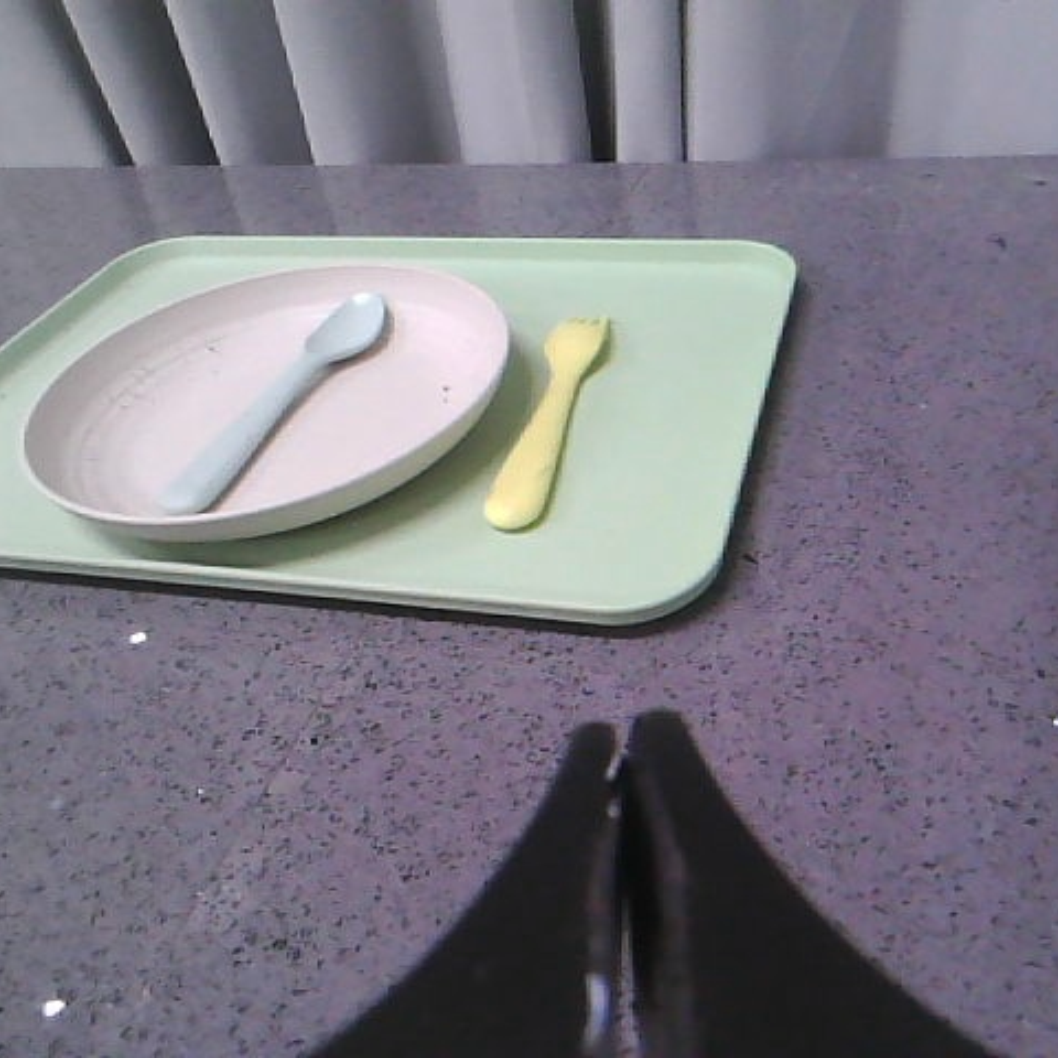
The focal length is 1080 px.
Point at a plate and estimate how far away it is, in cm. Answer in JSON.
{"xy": [150, 395], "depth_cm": 48.3}
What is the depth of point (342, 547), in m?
0.40
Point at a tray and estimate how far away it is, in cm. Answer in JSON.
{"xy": [624, 549], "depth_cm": 38.0}
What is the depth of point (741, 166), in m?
0.65
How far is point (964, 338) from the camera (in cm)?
46.9
